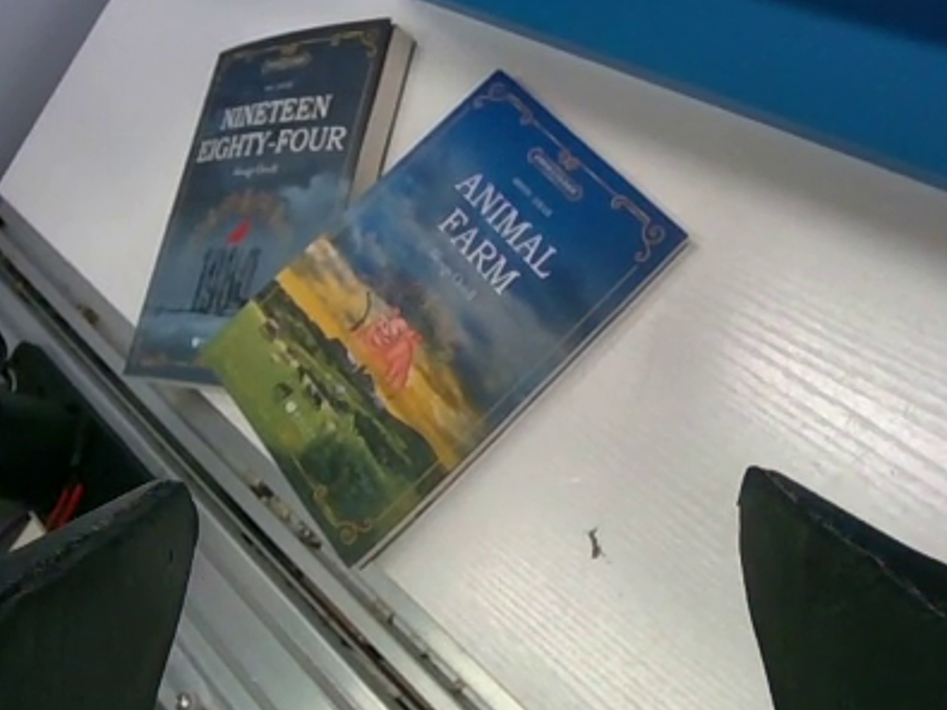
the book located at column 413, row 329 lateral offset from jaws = 3.2 cm left
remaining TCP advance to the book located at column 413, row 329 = 21.7 cm
